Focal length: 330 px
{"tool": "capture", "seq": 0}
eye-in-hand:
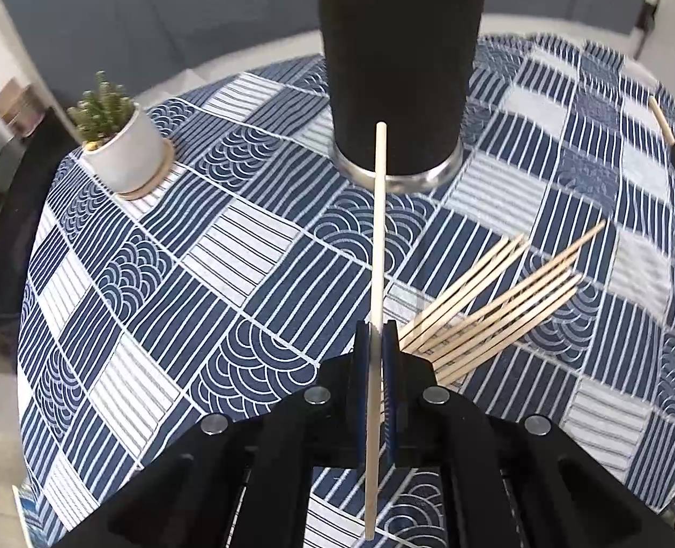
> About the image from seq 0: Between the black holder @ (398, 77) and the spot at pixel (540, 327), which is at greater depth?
The spot at pixel (540, 327) sits farther back.
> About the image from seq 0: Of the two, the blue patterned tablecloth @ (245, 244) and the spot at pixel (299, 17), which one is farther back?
the spot at pixel (299, 17)
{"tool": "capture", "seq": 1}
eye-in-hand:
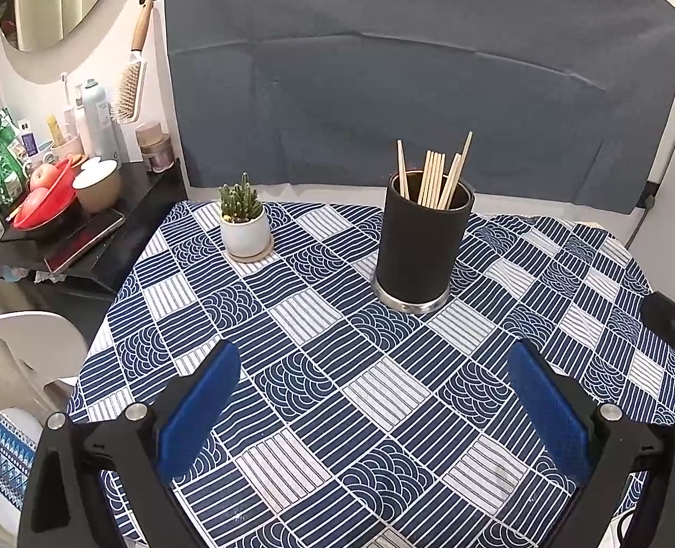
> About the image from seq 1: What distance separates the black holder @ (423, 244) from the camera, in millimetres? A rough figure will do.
369 millimeters, roughly.
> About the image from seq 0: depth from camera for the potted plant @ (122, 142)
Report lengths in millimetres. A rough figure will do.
I'd say 230 millimeters.
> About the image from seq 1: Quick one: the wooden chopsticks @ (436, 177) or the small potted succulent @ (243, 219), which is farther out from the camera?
It would be the small potted succulent.
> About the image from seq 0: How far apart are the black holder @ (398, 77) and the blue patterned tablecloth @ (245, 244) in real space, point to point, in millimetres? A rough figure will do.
Looks like 161 millimeters.
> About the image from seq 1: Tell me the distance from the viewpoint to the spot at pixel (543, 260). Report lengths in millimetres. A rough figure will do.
The camera is 519 millimeters from the spot at pixel (543, 260).
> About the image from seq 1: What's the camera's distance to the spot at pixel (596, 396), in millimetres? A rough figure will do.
Its depth is about 322 millimeters.
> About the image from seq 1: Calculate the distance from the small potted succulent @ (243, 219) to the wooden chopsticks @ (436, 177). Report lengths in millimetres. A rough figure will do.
It comes to 284 millimeters.
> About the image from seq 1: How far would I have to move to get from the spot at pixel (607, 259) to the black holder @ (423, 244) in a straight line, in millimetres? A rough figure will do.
Just about 476 millimeters.
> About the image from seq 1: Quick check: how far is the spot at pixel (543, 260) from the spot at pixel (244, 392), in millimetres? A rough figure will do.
About 535 millimeters apart.
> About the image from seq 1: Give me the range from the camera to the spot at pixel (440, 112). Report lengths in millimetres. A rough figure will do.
545 millimeters.
